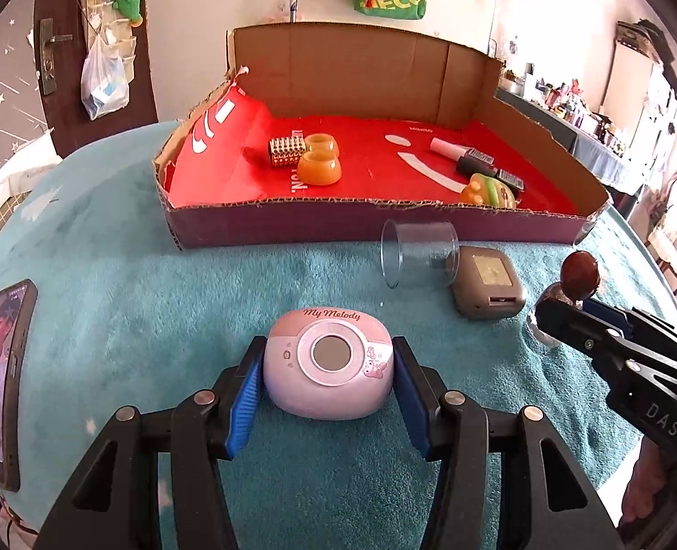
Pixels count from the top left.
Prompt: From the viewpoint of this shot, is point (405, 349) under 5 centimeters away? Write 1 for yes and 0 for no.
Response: 0

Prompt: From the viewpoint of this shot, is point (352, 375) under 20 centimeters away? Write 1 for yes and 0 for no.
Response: 1

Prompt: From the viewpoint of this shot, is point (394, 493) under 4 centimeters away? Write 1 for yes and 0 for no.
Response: 0

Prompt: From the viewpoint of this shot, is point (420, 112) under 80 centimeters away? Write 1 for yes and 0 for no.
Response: 1

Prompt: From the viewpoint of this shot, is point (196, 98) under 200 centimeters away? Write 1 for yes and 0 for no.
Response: 1

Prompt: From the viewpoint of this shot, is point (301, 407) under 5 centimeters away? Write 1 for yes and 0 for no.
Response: 0

